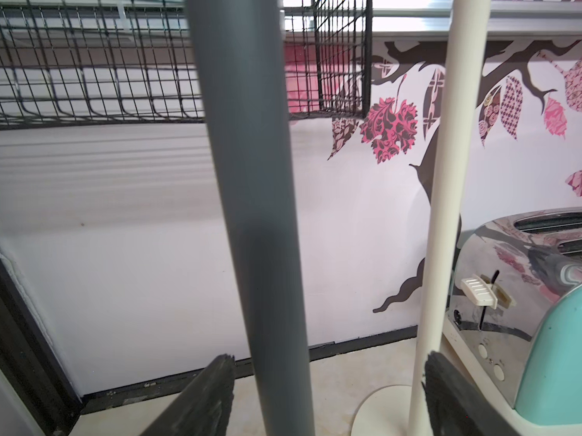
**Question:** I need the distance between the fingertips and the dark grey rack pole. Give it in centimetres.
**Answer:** 5.5 cm.

